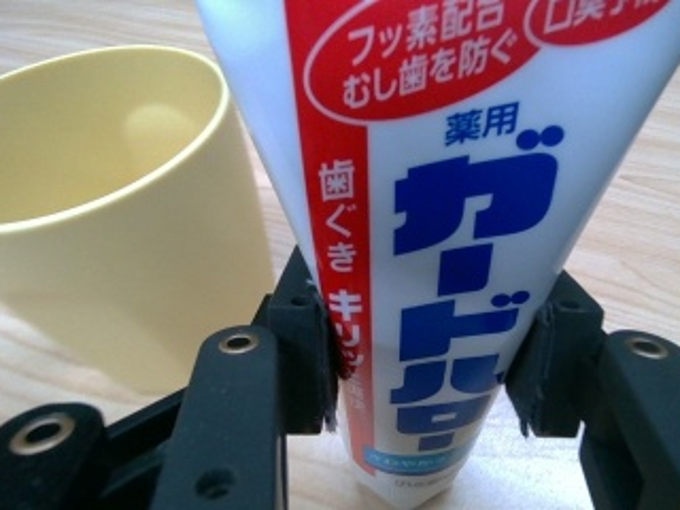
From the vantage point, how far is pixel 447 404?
8.7 centimetres

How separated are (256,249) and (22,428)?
101 mm

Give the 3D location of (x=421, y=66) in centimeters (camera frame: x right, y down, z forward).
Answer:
(0.8, -1.8, 4.4)

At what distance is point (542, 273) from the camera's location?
65 millimetres

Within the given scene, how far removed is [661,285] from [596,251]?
0.03 meters

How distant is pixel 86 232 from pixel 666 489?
11.2 centimetres

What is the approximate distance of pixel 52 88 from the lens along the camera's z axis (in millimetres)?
160

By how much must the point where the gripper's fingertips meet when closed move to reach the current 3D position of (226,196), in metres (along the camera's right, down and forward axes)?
(-0.049, -0.023, 0.019)

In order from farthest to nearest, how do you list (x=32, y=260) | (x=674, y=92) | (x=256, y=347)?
(x=674, y=92)
(x=32, y=260)
(x=256, y=347)

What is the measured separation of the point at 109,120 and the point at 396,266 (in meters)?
0.15

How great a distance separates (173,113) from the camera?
0.17m

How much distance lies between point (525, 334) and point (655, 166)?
0.22 metres

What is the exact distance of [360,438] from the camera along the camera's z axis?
0.338 feet

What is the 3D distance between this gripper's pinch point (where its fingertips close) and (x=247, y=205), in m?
0.06

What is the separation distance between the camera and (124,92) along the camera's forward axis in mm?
167

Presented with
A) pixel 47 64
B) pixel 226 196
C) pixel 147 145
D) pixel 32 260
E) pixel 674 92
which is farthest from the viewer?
pixel 674 92

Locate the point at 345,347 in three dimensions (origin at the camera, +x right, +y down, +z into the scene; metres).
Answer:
(0.001, 0.016, 0.079)

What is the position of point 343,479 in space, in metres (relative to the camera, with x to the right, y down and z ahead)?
(0.001, 0.075, 0.154)

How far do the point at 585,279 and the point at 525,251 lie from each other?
0.509 ft

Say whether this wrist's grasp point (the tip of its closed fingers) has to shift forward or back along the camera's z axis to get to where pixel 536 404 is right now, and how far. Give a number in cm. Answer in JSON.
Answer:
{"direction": "back", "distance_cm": 3.2}

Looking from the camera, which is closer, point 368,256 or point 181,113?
point 368,256

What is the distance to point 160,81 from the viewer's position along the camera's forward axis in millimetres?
162

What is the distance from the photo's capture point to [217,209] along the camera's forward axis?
12.8 cm

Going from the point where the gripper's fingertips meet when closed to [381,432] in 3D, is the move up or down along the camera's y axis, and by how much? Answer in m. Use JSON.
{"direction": "down", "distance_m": 0.031}

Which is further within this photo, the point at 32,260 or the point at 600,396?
the point at 32,260

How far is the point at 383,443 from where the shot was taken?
3.88 inches

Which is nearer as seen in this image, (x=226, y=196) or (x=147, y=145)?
(x=226, y=196)
